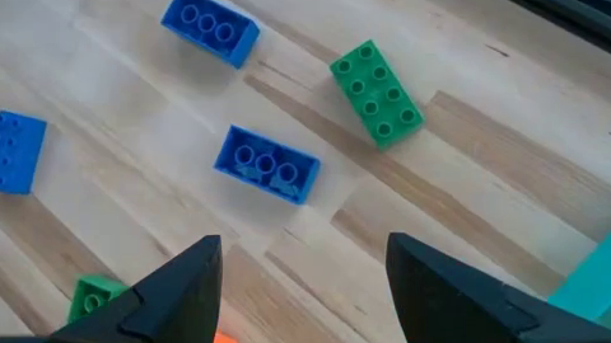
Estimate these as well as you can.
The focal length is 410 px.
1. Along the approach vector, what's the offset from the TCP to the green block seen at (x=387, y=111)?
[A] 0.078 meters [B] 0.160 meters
B
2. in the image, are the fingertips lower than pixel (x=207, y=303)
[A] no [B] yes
A
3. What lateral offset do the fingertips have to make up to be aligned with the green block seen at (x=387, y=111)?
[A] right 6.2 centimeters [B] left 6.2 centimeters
A
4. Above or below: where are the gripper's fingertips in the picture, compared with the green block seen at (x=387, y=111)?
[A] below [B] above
A
